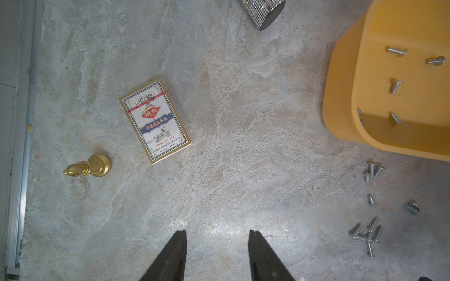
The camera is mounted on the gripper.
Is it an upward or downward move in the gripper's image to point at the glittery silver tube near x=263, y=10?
up
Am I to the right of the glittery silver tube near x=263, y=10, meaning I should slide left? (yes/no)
no
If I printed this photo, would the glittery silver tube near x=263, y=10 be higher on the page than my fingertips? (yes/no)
yes
